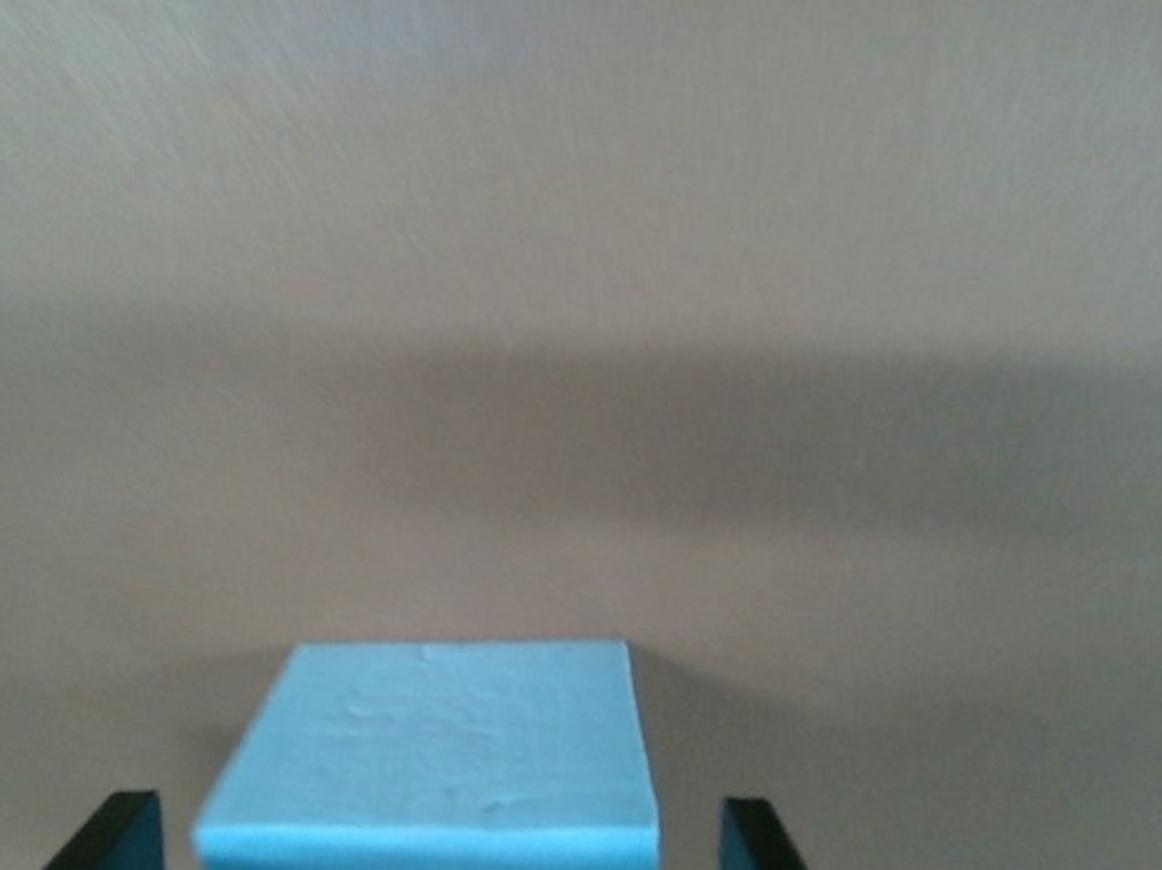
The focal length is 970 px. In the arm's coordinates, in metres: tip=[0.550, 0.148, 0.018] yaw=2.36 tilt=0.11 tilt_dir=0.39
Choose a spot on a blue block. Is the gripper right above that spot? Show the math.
Blue block: pixel (430, 868)
Spot straight below the gripper: (451, 821)
Error right in the picture: about 0.001 m
Error up in the picture: about 0.018 m, after correcting for the viewing angle (in raw pixels, the point is below the landing spot)
Picture right, in the arm's axes = (cos(yaw), sin(yaw)) = (cos(2.36), sin(2.36)) = (-0.710, 0.704)
Picture up, in the arm's axes = (-sin(yaw), cos(yaw)) = (-0.704, -0.710)
Move = error right * picture right + error up * picture up = 0.001 * (-0.710, 0.704) + 0.018 * (-0.704, -0.710) = (-0.013, -0.012) m
Goal = tip + move = (0.550, 0.148) + (-0.013, -0.012) = (0.537, 0.136) m
Distance to move = sqrt((-0.013)^2 + (-0.012)^2) = 0.018 m
Lined up (within 0.02 m)? 0.018 < 0.02, so yes
